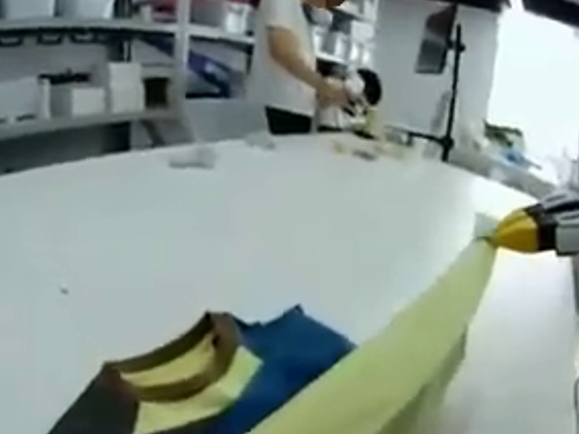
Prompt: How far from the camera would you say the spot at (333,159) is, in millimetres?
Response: 1498 mm

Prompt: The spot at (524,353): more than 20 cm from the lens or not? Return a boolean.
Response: true

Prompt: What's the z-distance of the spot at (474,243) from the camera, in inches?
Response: 14.6 in

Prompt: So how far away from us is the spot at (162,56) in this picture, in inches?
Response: 123.1 in

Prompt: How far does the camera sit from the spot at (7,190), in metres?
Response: 0.789 m

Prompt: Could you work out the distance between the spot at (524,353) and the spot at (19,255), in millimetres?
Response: 738 mm

